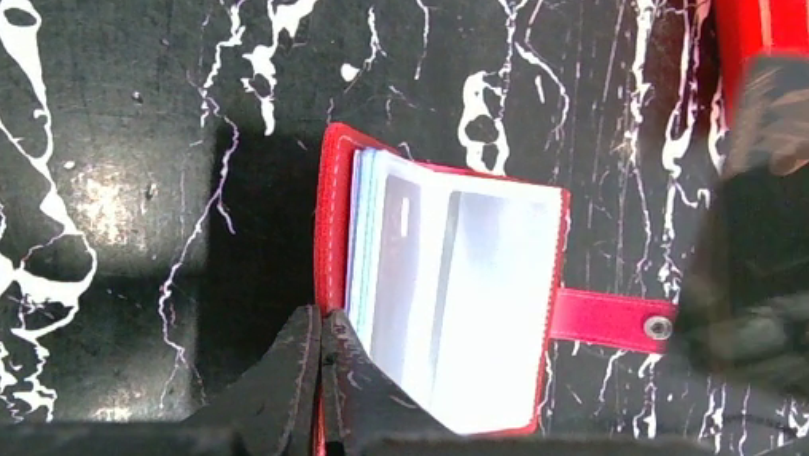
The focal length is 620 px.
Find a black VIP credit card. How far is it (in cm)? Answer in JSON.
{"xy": [755, 322], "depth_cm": 16.1}
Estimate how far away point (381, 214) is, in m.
0.163
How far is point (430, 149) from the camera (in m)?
0.223
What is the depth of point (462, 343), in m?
0.226
